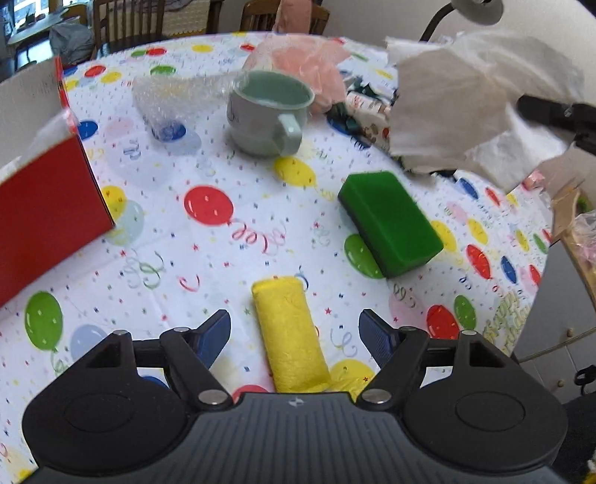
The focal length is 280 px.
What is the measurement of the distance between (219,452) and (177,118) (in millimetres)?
334

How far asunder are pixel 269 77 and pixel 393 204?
192mm

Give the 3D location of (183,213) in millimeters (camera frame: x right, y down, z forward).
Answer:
(-100, -32, 234)

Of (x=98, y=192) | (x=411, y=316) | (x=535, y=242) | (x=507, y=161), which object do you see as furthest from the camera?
(x=535, y=242)

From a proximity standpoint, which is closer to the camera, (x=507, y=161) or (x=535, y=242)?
(x=507, y=161)

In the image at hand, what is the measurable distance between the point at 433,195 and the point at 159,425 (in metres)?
0.386

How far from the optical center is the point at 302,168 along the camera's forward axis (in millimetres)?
300

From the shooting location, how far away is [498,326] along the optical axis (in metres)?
0.262

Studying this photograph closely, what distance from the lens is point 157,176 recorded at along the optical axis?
0.809 ft

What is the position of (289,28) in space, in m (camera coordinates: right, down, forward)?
(-0.028, -0.929, 0.903)

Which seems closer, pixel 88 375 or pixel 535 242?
pixel 88 375

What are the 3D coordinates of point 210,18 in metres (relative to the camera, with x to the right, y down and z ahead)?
(-0.595, -1.611, 1.382)

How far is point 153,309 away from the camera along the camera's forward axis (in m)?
0.187

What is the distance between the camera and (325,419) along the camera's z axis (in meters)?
0.054

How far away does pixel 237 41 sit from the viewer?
46.4 centimetres

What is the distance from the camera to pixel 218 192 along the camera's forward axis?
25.5 cm

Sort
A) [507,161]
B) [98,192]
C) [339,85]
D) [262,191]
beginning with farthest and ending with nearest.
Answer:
[339,85]
[262,191]
[98,192]
[507,161]

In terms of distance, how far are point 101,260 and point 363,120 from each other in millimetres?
351

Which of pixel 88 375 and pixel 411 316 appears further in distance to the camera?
pixel 411 316

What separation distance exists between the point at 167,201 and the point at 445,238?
0.311 m

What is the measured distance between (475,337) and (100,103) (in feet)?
1.510

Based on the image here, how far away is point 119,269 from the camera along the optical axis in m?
0.193

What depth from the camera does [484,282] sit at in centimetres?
29.1
